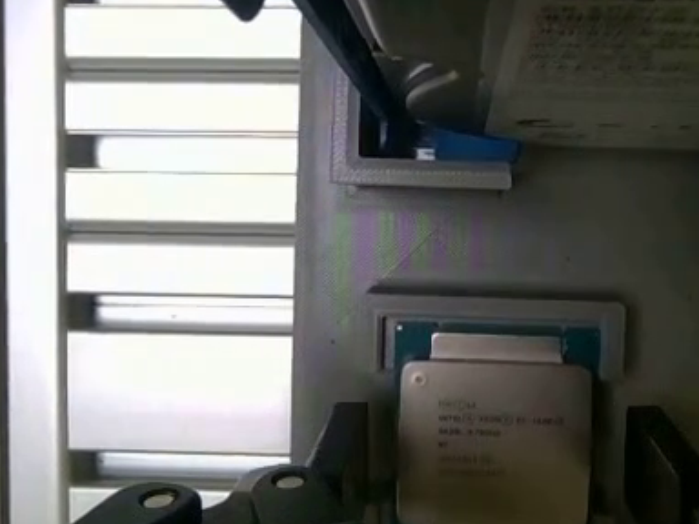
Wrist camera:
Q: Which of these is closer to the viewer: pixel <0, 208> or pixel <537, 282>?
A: pixel <537, 282>
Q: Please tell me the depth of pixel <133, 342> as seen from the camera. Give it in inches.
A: 7.4
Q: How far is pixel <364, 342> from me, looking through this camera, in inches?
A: 6.4
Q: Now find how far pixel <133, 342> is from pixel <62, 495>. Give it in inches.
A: 1.7
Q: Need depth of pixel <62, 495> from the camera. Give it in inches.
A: 7.6
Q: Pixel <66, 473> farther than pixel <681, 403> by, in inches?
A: 1.3
